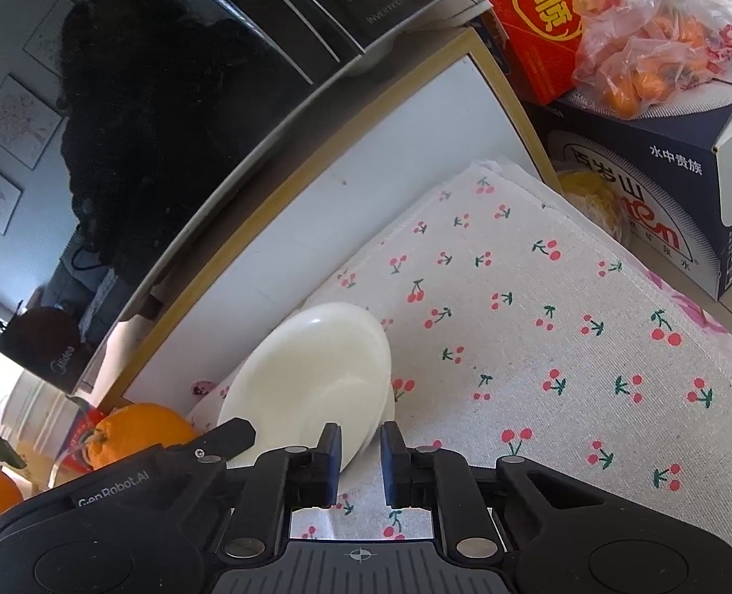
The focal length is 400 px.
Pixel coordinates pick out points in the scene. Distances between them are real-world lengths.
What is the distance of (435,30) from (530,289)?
0.238 meters

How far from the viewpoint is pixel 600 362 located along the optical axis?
0.467 ft

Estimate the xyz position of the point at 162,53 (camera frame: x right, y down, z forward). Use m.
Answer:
(-0.120, -0.151, 0.184)

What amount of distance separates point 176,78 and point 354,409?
0.216 meters

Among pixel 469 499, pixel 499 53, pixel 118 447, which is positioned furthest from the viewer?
pixel 499 53

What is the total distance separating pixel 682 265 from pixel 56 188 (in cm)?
64.1

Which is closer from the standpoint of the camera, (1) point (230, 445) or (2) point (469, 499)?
(2) point (469, 499)

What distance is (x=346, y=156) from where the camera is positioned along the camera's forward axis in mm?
287

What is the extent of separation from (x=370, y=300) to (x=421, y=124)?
143 millimetres

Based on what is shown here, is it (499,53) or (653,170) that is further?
(499,53)

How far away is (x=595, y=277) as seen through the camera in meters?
0.163

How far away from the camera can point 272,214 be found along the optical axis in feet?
0.978

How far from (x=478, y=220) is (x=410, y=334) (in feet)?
0.276

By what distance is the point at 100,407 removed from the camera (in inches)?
13.47

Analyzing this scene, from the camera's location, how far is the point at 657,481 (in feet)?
0.331

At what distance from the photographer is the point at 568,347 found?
15.7cm

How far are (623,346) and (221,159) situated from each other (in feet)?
0.783

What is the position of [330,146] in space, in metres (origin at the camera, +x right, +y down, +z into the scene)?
(-0.026, -0.112, 0.280)

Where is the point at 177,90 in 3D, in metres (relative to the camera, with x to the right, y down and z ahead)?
(-0.113, -0.129, 0.198)

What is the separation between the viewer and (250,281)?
32.2 cm

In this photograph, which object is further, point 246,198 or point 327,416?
point 246,198

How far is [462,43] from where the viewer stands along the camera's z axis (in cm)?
25.4

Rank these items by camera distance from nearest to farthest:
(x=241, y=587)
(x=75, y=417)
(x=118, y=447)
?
(x=241, y=587), (x=118, y=447), (x=75, y=417)
